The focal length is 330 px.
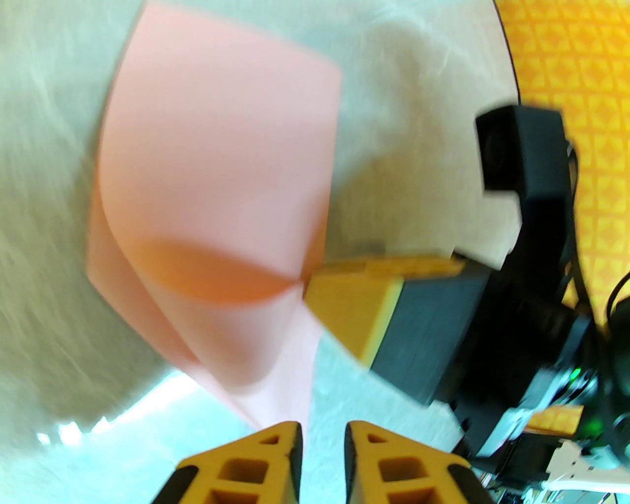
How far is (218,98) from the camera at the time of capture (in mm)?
103

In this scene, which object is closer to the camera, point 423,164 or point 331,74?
point 331,74

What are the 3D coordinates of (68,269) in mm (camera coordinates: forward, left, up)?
(77, 73, -1)

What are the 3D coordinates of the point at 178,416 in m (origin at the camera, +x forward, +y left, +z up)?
(0.108, 0.051, -0.058)

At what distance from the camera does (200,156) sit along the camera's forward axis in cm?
10.3

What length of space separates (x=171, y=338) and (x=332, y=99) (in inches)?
4.81

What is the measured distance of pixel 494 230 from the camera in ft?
1.034

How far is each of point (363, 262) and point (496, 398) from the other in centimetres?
8.5

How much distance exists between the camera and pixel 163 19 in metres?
0.081

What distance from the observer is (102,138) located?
0.078m

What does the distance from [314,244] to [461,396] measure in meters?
0.092

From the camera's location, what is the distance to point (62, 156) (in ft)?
0.231

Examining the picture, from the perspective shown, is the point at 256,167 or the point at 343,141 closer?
the point at 256,167

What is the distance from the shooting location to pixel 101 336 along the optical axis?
8.6 centimetres

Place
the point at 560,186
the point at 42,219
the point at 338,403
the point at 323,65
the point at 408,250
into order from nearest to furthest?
the point at 42,219 < the point at 560,186 < the point at 323,65 < the point at 338,403 < the point at 408,250

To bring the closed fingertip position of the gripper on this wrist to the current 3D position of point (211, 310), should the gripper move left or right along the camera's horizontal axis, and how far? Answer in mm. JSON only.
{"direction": "left", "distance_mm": 31}

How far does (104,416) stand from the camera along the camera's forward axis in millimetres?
87

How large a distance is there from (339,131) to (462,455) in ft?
1.365

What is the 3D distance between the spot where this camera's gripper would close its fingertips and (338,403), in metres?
0.086

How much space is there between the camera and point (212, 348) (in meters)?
0.116

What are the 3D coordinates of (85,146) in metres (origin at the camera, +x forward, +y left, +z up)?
(0.075, 0.068, 0.035)

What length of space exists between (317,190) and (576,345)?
5.01 inches

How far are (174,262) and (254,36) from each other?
0.306 feet

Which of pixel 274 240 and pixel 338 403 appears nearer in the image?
pixel 274 240

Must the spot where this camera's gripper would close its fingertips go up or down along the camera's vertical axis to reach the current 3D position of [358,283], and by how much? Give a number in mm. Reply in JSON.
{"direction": "up", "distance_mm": 39}

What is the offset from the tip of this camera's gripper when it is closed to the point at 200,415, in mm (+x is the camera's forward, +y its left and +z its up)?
(22, 39, -14)

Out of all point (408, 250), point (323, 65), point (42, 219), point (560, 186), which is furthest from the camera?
point (408, 250)
